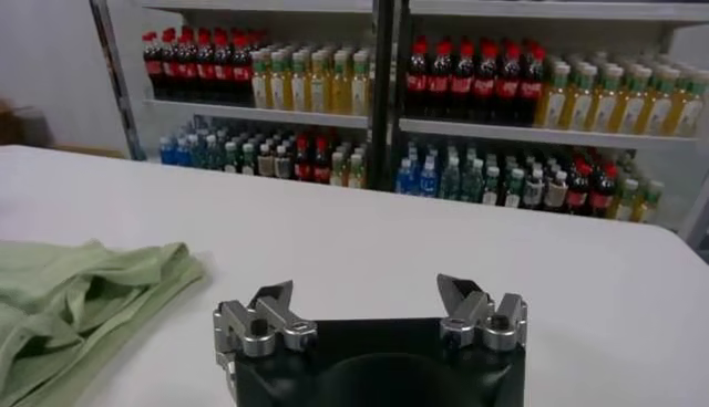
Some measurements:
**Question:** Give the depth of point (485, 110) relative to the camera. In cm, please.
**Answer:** 119.1 cm

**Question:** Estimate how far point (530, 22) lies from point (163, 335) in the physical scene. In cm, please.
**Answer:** 146.0 cm

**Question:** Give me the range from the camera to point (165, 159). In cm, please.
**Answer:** 148.3 cm

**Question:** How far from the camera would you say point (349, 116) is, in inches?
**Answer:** 49.4 in

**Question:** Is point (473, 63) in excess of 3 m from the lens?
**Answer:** No

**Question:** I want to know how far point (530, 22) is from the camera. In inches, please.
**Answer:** 50.8 in

